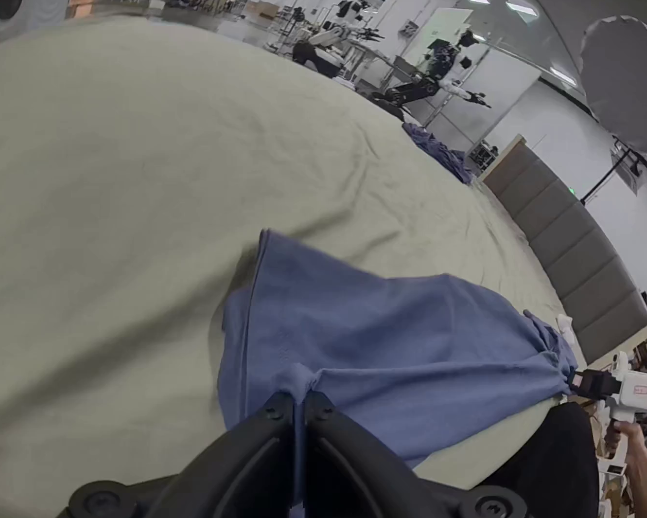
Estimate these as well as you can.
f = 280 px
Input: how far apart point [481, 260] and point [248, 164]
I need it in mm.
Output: That's roughly 419 mm.
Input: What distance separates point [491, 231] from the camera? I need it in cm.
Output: 65.9 cm from the camera.
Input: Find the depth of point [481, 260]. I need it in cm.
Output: Its depth is about 44.8 cm.
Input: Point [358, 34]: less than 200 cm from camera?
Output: no
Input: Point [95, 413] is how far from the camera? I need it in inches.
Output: I'd estimate 2.9 in.
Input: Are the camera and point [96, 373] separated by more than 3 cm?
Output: yes
